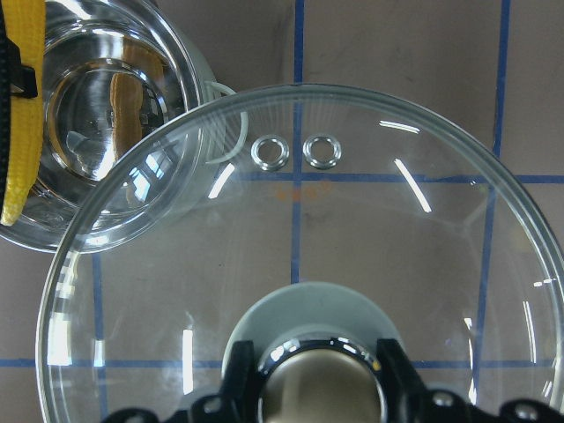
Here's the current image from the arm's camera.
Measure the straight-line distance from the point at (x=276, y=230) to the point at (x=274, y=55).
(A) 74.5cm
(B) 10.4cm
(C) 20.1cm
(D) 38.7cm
(C) 20.1cm

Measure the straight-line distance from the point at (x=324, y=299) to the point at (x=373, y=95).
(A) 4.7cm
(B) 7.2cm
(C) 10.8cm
(C) 10.8cm

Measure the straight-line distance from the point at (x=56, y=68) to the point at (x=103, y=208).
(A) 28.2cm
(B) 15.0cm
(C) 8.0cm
(A) 28.2cm

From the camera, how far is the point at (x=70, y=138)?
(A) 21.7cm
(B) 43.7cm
(B) 43.7cm

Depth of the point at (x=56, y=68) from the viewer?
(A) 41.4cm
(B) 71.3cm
(A) 41.4cm

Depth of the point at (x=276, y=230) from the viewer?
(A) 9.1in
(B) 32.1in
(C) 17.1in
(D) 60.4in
(C) 17.1in

